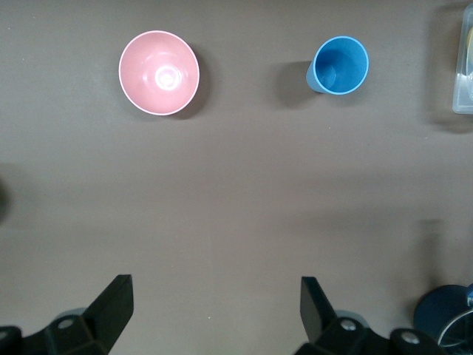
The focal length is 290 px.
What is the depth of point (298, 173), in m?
0.560
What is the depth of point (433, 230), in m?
0.581
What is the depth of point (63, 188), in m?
0.570
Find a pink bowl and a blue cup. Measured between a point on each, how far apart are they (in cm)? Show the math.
Pink bowl: at (158, 68), depth ~ 51.2 cm
Blue cup: at (337, 72), depth ~ 51.4 cm
Offset in the image plane ~ 32.3 cm
Depth offset = 51.4 - 51.2 = 0.2 cm
Total distance = sqrt(offset in the image plane**2 + depth offset**2) = sqrt(32.3**2 + 0.2**2) = 32.3 cm
